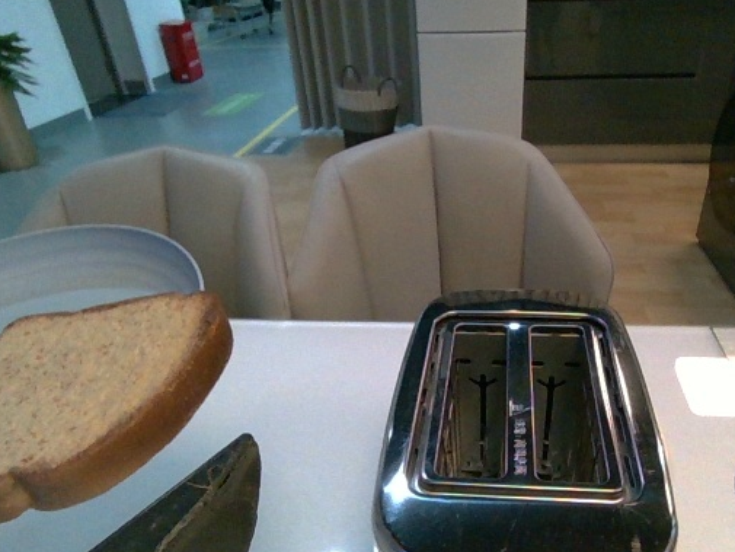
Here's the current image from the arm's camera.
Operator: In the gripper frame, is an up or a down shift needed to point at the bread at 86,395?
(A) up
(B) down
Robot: B
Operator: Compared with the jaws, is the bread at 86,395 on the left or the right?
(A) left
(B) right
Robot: A
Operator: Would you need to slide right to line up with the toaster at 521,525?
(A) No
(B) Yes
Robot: B
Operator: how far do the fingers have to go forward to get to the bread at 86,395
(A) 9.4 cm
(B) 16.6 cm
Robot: A
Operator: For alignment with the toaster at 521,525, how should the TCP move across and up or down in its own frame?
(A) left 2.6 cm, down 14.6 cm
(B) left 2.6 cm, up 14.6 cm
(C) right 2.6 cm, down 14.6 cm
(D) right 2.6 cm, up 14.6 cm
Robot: C
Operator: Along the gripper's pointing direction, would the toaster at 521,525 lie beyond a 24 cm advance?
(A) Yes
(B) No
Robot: B
